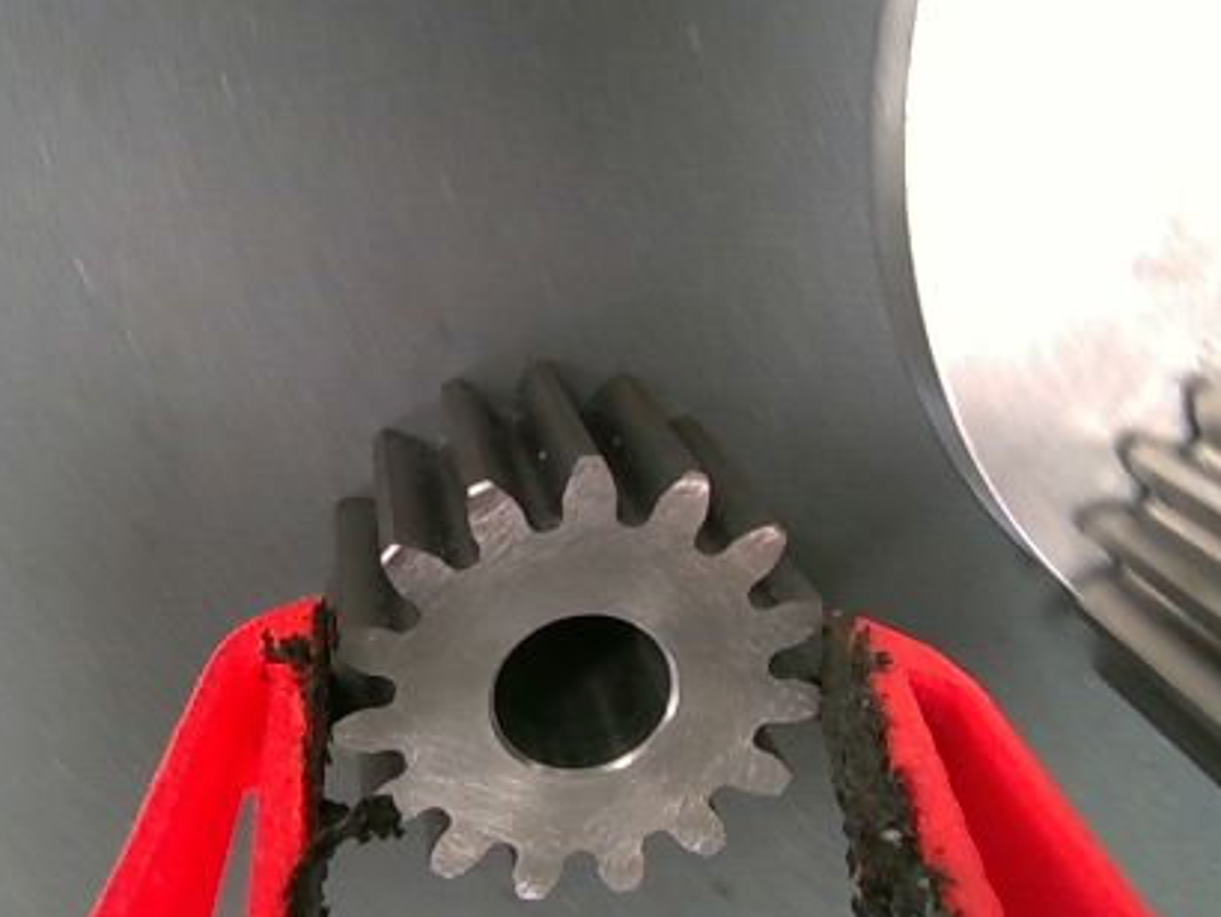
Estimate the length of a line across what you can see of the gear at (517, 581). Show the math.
True size ≈ 4.8 cm
Edges: (407, 436), (719, 846)
Apparent size = √((719 - 407)² + (846 - 436)²) = 515 px
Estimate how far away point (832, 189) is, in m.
0.116
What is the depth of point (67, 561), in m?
0.121
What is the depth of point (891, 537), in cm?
12.9
